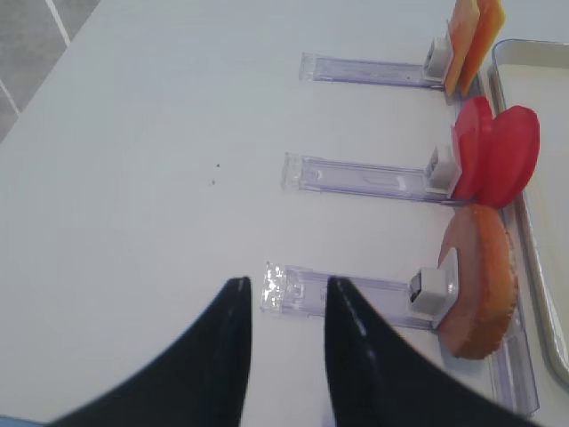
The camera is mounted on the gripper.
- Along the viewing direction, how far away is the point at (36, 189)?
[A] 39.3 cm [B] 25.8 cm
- [A] 39.3 cm
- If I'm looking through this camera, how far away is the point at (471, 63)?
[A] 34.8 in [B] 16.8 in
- [B] 16.8 in
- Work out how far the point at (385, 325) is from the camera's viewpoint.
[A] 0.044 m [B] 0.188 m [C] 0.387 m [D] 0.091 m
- [D] 0.091 m
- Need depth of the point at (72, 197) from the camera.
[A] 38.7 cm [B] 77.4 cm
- [A] 38.7 cm
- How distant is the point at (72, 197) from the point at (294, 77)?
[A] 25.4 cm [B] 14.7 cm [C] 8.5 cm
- [A] 25.4 cm
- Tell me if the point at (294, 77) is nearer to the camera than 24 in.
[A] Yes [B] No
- [A] Yes
